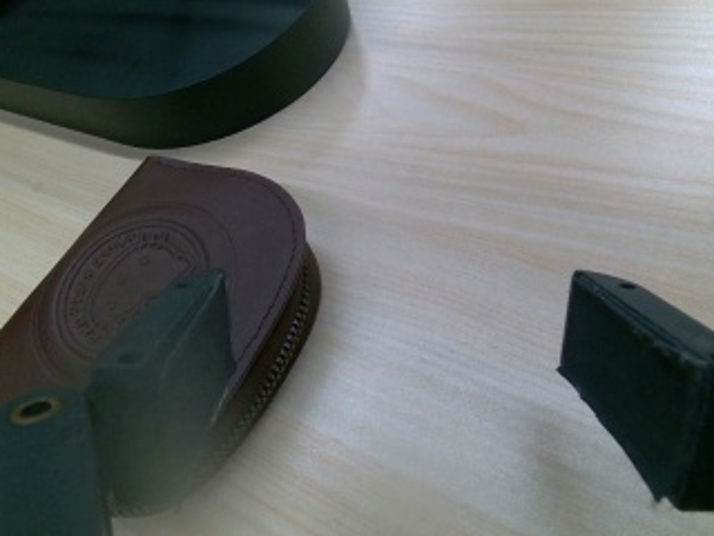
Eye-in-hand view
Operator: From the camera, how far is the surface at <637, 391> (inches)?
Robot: ~3.1 inches
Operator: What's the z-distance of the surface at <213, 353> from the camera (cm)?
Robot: ~8.5 centimeters
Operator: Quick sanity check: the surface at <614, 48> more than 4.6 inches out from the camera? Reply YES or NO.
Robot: YES
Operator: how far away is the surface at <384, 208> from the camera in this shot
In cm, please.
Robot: ~18.2 centimeters
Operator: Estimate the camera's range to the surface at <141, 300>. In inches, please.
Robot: ~5.7 inches
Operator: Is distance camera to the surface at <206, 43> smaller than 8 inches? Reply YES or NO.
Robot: NO
